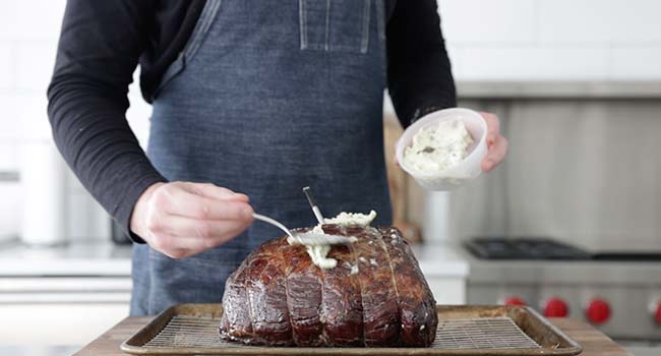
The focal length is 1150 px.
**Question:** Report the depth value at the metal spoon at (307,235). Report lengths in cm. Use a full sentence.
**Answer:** From the lens, the metal spoon at (307,235) is about 118.0 centimeters away.

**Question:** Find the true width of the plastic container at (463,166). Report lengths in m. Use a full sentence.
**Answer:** The true width of the plastic container at (463,166) is 0.104 meters.

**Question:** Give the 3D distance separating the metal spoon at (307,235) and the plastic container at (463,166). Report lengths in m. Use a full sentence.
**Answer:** The real-world distance between the metal spoon at (307,235) and the plastic container at (463,166) is approximately 0.224 meters.

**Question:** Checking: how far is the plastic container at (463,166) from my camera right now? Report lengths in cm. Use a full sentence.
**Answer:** Relative to the camera, the plastic container at (463,166) sits at a depth of 130.2 centimeters.

